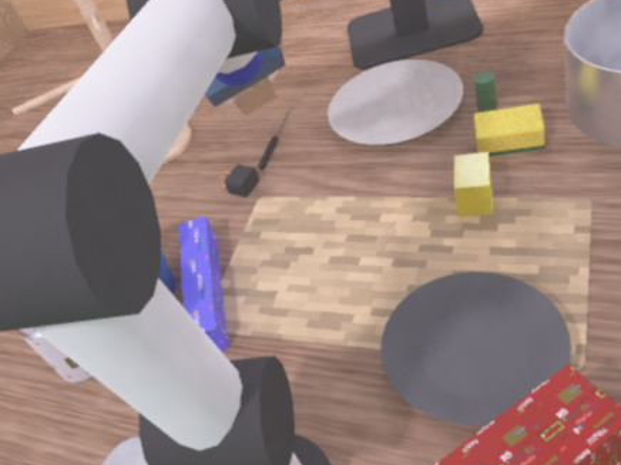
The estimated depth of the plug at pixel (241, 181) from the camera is 100.0 cm.
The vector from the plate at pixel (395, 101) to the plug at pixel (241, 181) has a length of 28.0 cm.
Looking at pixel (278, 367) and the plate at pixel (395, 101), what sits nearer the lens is pixel (278, 367).
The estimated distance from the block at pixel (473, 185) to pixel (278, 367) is 39.4 cm.
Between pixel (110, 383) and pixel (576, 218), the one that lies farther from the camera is pixel (576, 218).
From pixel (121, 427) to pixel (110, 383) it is 41.6 cm.
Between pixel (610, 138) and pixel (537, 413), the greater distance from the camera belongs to pixel (610, 138).
